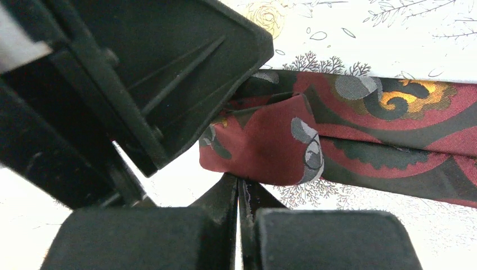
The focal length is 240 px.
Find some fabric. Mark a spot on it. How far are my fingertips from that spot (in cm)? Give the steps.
Where the fingertips would meet: pixel (239, 167), depth ≈ 14.9 cm
Fabric: pixel (395, 145), depth ≈ 12.1 cm
Ahead = object depth - fingertip depth = 12.1 - 14.9 = -2.8 cm
Right of the fingertips ≈ 7.8 cm
Down from the fingertips ≈ -1.4 cm
Distance = √(ahead² + right² + down²) = √((-2.8)² + 7.8² + (-1.4)²) = 8.4 cm
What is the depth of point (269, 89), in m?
0.13
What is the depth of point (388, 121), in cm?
11.4
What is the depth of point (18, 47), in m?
0.04
